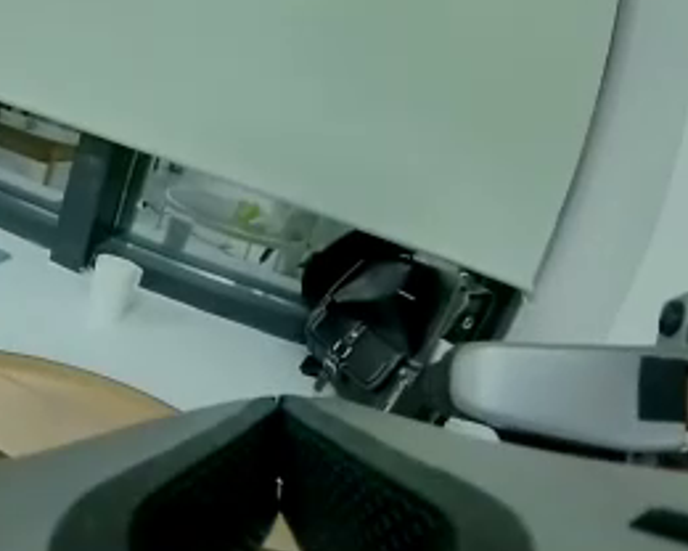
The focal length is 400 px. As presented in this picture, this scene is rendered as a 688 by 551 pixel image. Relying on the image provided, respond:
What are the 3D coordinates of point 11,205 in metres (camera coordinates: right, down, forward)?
(-0.752, -0.136, 0.715)

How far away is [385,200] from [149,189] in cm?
62.1

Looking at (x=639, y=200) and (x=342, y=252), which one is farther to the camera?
(x=342, y=252)

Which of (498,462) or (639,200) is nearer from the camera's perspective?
(498,462)

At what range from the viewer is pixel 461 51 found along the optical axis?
2.119 ft

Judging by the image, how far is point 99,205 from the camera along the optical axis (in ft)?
2.247

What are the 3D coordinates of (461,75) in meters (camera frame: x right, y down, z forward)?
(0.222, -0.350, 0.659)

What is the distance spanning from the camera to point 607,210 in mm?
698

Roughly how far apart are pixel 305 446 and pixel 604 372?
0.297 feet

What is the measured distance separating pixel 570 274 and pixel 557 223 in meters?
0.123

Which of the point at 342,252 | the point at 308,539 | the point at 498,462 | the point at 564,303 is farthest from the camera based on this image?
the point at 342,252

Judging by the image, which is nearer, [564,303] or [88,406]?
[88,406]

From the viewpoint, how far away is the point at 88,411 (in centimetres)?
40.7

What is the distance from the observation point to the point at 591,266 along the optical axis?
0.708m

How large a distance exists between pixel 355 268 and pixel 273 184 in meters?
0.240

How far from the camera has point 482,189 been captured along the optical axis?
0.729m

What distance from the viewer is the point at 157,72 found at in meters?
0.574

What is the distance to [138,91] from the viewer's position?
1.899 ft

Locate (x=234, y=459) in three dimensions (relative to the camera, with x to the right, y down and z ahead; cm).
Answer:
(-2.3, 4.2, 8.6)

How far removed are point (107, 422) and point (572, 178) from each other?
89.5 cm

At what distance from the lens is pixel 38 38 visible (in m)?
0.514

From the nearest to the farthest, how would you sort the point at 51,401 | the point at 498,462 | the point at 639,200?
the point at 498,462, the point at 51,401, the point at 639,200

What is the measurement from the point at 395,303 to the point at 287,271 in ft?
1.391
